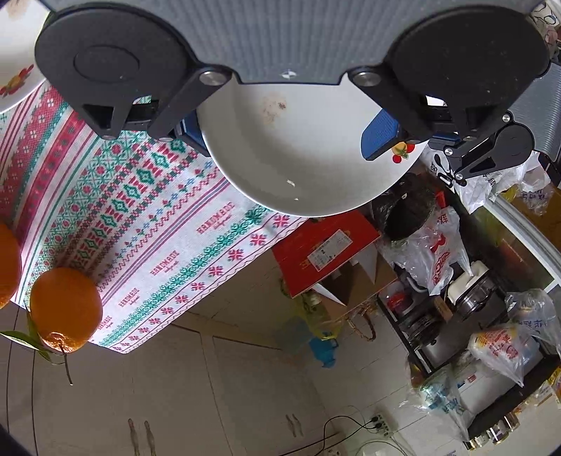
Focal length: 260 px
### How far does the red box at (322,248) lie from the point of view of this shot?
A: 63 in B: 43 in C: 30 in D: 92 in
C

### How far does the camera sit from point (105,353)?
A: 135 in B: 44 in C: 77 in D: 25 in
D

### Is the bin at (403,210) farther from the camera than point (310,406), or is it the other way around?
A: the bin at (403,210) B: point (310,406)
B

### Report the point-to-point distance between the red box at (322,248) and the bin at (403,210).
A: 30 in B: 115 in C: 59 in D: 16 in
D

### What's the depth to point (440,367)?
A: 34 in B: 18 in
A

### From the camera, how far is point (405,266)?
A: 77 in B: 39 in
B

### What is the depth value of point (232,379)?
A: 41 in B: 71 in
A

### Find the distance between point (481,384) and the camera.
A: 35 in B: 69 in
A

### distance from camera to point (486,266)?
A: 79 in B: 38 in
B

